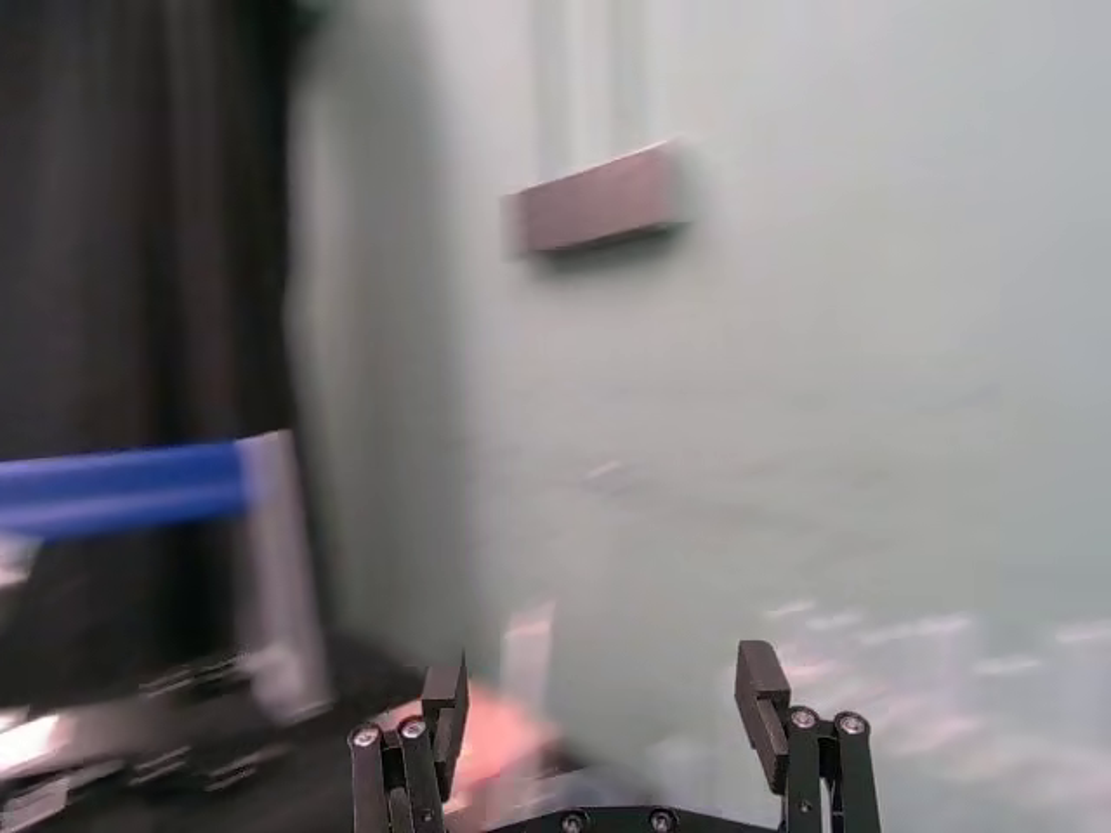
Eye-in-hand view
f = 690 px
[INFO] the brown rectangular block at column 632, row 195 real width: 9.1 cm
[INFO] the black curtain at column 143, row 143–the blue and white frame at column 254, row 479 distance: 70.8 cm
